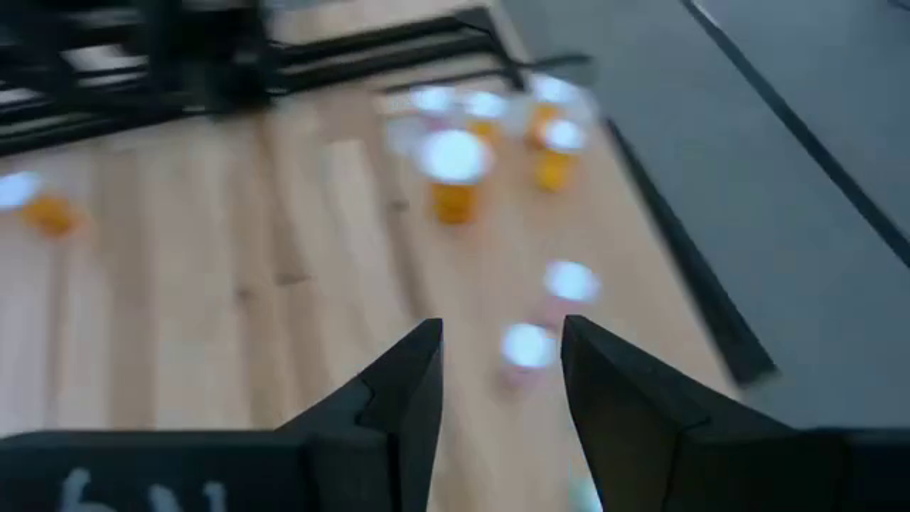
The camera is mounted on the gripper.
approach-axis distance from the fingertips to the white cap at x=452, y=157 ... 23.3 cm
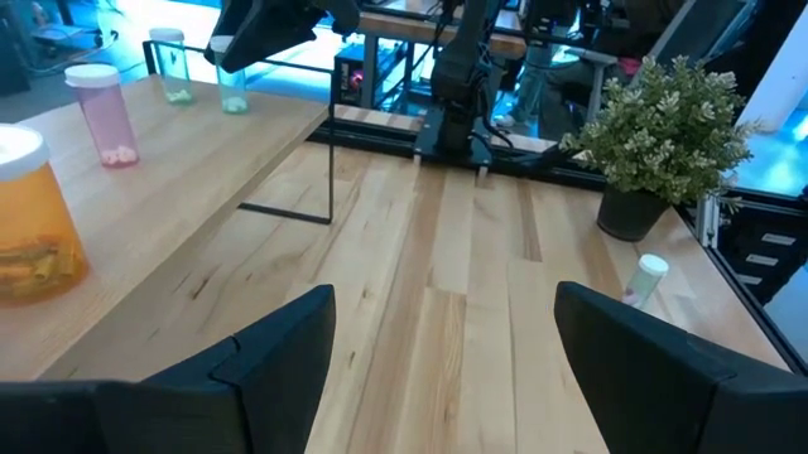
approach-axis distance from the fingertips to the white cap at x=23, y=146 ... 6.3 cm
